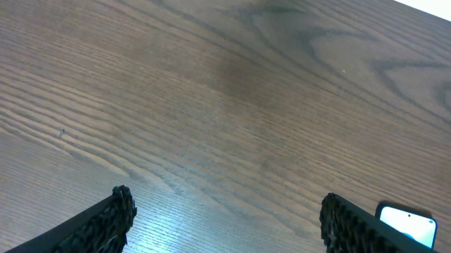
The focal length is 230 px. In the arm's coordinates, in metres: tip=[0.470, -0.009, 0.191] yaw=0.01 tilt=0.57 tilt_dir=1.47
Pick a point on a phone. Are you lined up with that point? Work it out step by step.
Phone: at (411, 221)
Where the gripper would land: (215, 171)
Error right in the picture ≈ 0.248 m
Error up in the picture ≈ -0.059 m
Picture right, in the arm's axes = (cos(yaw), sin(yaw)) = (cos(0.01), sin(0.01)) = (1.000, 0.010)
Picture up, in the arm's axes = (-sin(yaw), cos(yaw)) = (-0.010, 1.000)
Move = error right · picture right + error up · picture up = 0.248 · (1.000, 0.010) + (-0.059) · (-0.010, 1.000) = (0.249, -0.057) m
New position = tip + move = (0.470, -0.009) + (0.249, -0.057) = (0.719, -0.066) m
Distance to move = √(0.249² + (-0.057)²) = 0.255 m
Lined up (within 0.02 m)? 0.255 ≥ 0.02, so no
